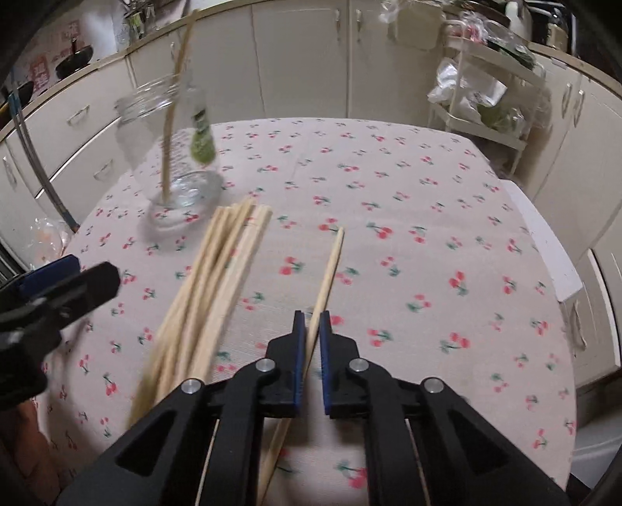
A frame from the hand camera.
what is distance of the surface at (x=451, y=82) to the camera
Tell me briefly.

Estimated at 48.9 cm.

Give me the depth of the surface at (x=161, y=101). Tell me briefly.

11.7 cm or so.

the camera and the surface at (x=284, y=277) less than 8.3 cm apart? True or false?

False

